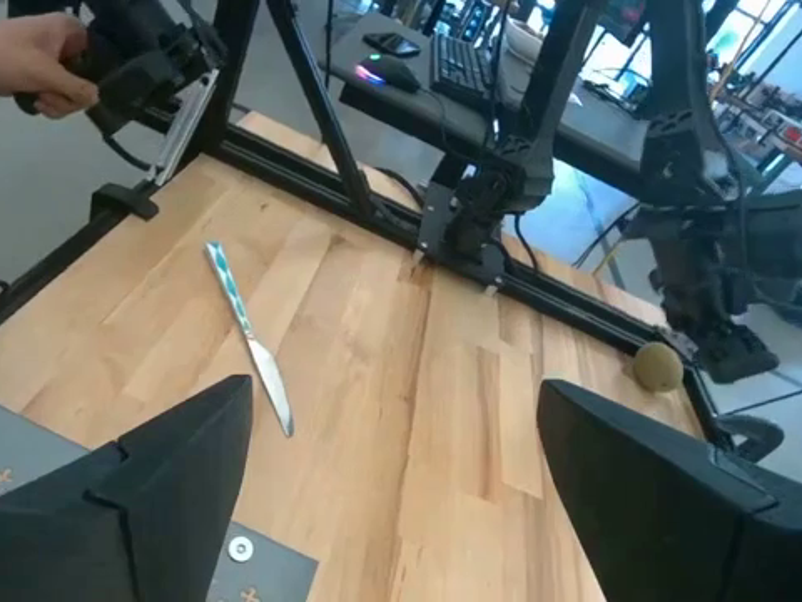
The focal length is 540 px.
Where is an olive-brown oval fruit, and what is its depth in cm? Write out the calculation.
Pixel: (655, 367)
Endpoints: (657, 341), (657, 392)
Size in pixels = 392 - 341 = 51 px
Real size ≈ 6.7 cm
Distance = focal length · real size / size in pixels = 540 · 6.7 / 51 = 70.9 cm
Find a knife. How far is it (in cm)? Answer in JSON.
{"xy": [246, 340], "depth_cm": 49.2}
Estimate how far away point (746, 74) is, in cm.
430.2
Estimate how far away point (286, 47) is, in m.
0.611
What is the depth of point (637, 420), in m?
0.084
